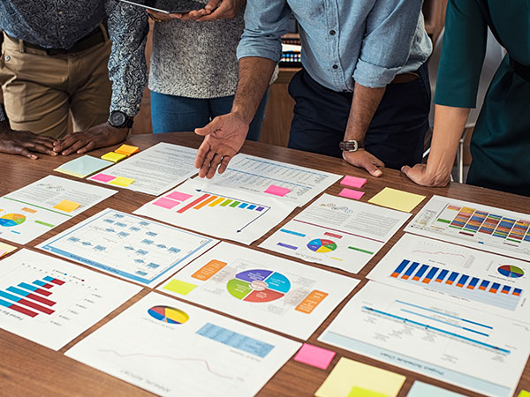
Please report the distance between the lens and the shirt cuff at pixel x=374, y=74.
246.0 centimeters.
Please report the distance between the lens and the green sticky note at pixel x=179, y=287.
189.1 centimeters.
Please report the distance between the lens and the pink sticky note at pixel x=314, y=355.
172.2 centimeters.
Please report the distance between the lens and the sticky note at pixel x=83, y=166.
241.0 centimeters.
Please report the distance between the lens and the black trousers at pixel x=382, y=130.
261.2 centimeters.
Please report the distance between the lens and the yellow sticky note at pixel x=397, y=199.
223.4 centimeters.
